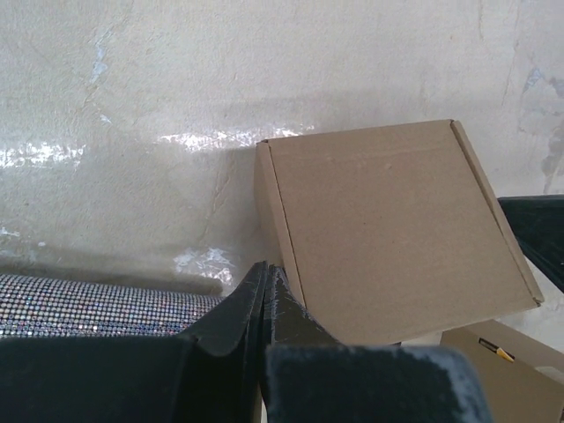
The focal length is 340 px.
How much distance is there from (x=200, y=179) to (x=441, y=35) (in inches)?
8.34

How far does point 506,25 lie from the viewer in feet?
0.92

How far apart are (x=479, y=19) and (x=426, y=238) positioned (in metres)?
0.22

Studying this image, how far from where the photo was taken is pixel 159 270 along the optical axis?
0.21 metres

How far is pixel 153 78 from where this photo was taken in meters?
0.20

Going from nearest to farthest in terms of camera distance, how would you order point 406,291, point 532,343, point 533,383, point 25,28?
point 406,291 → point 25,28 → point 533,383 → point 532,343

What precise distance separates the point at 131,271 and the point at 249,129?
4.53 inches

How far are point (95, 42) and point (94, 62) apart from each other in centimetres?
1.0

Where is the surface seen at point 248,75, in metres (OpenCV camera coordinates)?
(-0.024, -0.088, 0.216)

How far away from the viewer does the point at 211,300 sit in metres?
0.21

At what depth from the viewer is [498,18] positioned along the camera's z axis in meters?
0.28

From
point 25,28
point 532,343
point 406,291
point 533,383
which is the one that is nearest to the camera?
point 406,291

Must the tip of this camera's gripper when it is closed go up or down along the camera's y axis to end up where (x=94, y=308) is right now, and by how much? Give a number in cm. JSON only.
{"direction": "down", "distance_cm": 2.6}

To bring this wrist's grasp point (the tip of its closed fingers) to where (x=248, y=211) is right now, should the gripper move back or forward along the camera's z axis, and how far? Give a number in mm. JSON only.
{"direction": "forward", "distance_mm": 81}

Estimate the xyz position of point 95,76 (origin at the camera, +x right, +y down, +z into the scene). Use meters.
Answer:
(-0.106, -0.076, 0.188)

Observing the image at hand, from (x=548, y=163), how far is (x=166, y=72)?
0.34 metres

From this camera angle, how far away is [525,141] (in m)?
0.31

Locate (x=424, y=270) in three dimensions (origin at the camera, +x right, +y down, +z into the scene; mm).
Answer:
(59, 25, 149)

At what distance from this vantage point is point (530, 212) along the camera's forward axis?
0.16 metres

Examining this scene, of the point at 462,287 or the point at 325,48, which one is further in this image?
the point at 325,48

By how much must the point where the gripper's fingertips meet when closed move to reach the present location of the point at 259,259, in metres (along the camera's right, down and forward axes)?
(-0.011, 0.007, 0.088)

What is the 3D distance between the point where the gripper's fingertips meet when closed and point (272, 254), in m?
0.02

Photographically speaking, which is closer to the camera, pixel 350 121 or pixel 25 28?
pixel 25 28

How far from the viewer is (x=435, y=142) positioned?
0.18 m

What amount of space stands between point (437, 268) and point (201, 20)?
0.19m

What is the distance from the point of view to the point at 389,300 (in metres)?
0.14

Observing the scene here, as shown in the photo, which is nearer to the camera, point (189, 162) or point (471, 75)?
point (189, 162)
